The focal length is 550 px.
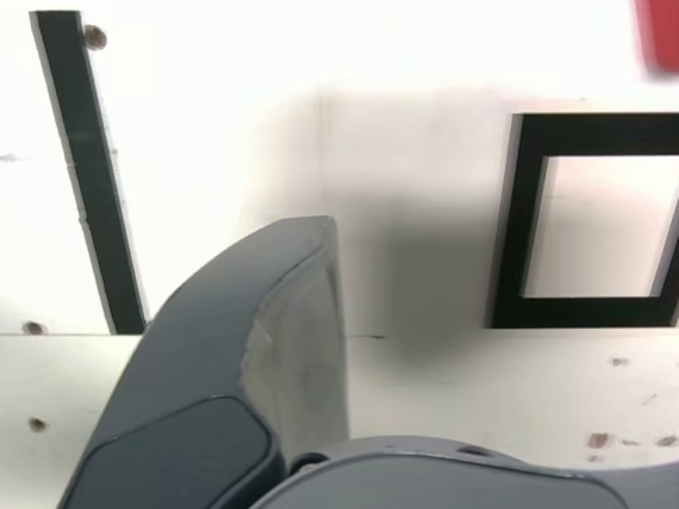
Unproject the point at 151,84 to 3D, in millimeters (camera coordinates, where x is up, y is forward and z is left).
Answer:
(69, 222, 76)

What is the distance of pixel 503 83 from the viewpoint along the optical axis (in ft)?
0.732

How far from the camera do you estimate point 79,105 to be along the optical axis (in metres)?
0.225

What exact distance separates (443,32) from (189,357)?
0.584ft

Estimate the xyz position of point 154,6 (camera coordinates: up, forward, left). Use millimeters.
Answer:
(95, 209, 70)

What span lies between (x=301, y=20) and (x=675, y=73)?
0.494ft

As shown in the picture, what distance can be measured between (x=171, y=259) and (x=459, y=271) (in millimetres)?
137

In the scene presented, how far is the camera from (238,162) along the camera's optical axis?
0.236m

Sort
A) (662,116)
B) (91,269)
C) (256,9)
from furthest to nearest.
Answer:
1. (91,269)
2. (662,116)
3. (256,9)

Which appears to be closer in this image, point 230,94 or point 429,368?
point 230,94

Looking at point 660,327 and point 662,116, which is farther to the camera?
point 660,327

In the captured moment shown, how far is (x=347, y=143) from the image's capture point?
0.765 ft

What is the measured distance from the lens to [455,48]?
8.54 inches

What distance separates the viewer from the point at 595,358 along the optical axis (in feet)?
0.935

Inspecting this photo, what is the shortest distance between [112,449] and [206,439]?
0.013m

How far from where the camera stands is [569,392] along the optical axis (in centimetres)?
29.5

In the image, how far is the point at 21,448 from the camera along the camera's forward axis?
1.015 feet

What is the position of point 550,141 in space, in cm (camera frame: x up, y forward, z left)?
(4.8, 23.4, -8.9)

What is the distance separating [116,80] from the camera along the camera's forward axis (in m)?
0.221

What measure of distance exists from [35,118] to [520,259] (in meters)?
0.223

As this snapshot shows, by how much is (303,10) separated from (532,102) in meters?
0.099

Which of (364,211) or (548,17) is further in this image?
(364,211)

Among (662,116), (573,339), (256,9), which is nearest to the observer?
(256,9)
